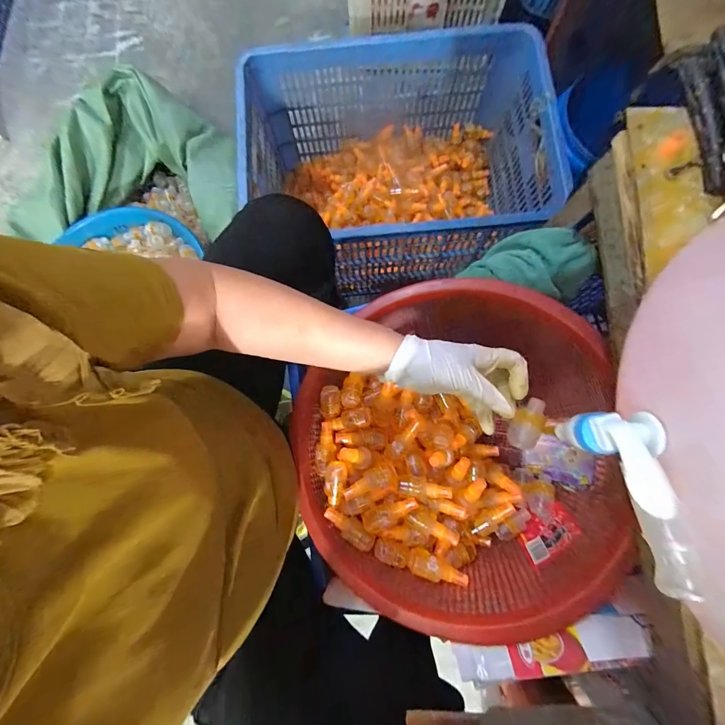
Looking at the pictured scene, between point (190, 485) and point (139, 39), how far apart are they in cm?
144.8

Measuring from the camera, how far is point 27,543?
0.156 m

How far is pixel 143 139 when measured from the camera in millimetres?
823

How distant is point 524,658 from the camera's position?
34.0 cm

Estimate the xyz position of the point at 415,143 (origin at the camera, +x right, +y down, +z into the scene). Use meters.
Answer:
(0.142, -0.587, 0.865)

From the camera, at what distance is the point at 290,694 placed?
0.462 m

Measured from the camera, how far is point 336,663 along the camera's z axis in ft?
1.636

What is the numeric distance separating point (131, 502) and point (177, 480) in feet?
0.101

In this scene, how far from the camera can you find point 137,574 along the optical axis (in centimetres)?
19.1

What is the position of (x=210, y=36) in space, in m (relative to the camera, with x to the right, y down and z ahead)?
(-0.479, -1.027, 1.018)

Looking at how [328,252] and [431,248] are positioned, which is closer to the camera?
[328,252]

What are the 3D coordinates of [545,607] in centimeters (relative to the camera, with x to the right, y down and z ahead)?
(20.0, 26.7, 35.2)

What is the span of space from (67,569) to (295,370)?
0.352 m

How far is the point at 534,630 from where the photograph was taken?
1.150 ft

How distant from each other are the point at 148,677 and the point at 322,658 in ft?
1.439

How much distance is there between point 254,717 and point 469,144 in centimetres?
122.4

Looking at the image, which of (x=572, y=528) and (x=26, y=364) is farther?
(x=572, y=528)

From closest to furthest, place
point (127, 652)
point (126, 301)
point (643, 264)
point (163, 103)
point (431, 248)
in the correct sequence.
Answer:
point (127, 652) → point (126, 301) → point (643, 264) → point (431, 248) → point (163, 103)

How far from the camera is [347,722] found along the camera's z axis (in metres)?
0.417

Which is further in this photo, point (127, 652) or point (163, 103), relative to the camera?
point (163, 103)

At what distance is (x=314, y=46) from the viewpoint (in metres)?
0.659

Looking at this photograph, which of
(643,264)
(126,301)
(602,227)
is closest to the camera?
(126,301)

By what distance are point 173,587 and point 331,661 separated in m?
0.444
